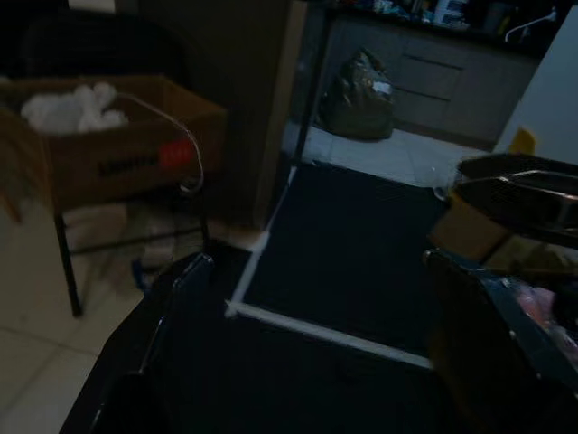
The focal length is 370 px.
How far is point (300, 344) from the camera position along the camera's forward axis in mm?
1049

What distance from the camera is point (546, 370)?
0.217 feet

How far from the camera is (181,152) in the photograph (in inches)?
35.52

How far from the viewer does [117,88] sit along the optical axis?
1002 mm

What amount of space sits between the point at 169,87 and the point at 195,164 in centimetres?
29.8

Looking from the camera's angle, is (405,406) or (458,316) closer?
(458,316)

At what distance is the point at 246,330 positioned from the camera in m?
1.060

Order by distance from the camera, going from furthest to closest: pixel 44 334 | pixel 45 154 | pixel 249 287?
1. pixel 249 287
2. pixel 44 334
3. pixel 45 154

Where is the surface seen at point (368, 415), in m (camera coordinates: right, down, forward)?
(0.183, 0.505, 0.906)

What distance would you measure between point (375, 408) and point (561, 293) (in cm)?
56.6

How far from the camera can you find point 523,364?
0.069 metres

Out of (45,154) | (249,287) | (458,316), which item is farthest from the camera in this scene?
(249,287)

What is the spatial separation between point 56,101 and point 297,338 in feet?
2.730

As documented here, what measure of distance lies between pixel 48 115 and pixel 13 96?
232mm

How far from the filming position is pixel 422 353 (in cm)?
110.6

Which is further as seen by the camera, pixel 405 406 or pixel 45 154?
pixel 405 406

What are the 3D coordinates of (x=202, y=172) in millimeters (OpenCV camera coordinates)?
(-240, -104, 970)

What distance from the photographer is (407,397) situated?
3.166ft

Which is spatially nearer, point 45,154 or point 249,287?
point 45,154

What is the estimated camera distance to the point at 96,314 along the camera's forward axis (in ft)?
3.318

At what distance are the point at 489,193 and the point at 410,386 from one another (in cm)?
98.8

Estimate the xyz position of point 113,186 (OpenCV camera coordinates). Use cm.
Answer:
(-40.3, -5.6, 81.9)

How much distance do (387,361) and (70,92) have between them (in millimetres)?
1109
